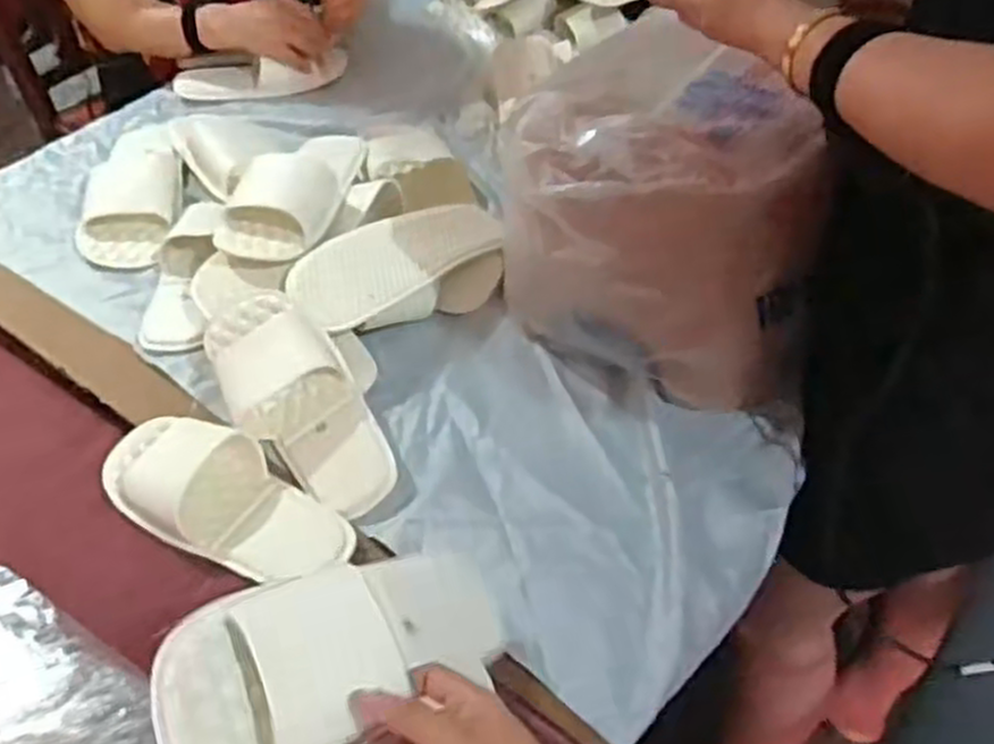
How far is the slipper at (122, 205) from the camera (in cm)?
100.5
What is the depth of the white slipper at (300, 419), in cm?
75.0
